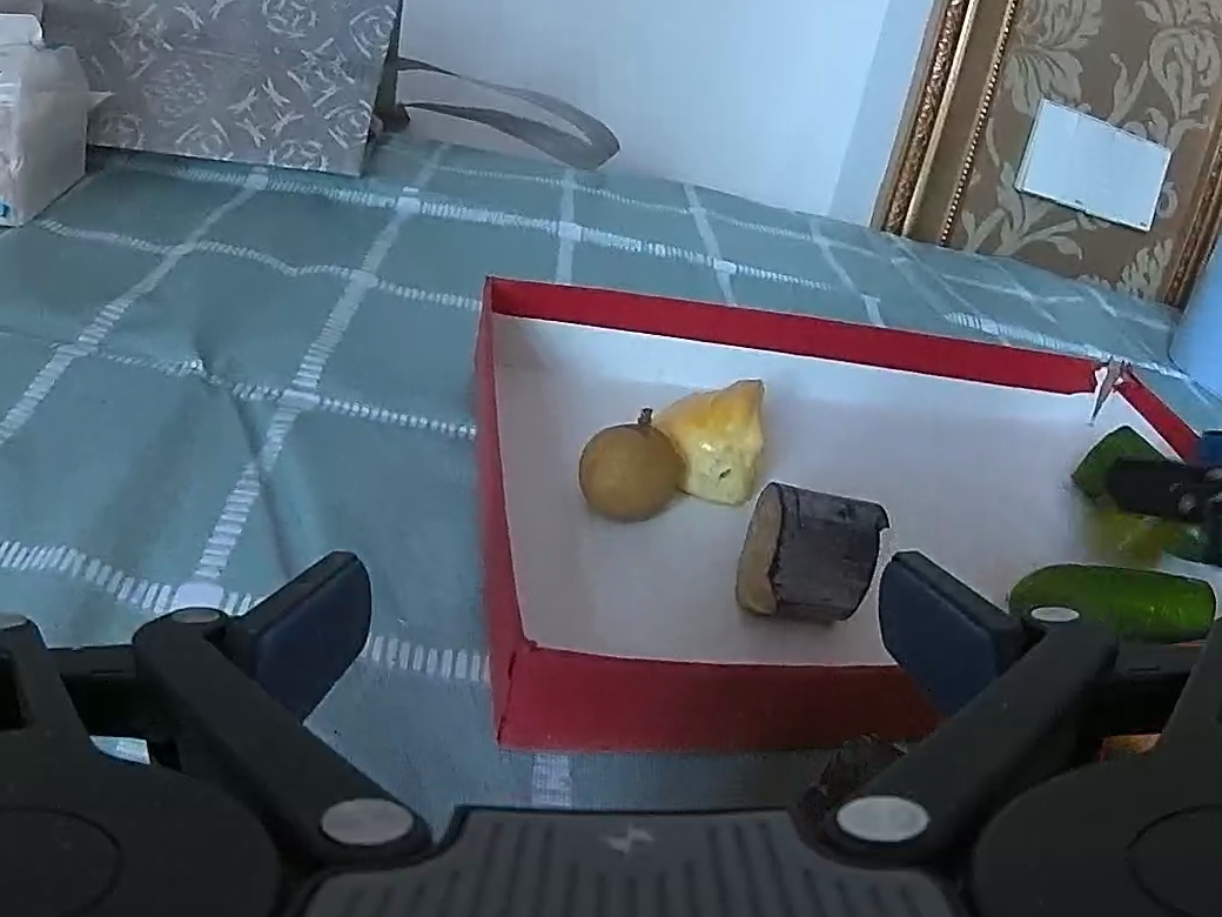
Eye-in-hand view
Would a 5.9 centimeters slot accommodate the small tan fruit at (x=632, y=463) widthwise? yes
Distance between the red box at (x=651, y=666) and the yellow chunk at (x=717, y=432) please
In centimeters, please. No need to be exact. 12 centimeters
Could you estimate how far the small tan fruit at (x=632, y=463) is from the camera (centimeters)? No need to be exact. 26 centimeters
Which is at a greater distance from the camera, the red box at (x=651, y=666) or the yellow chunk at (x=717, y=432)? the yellow chunk
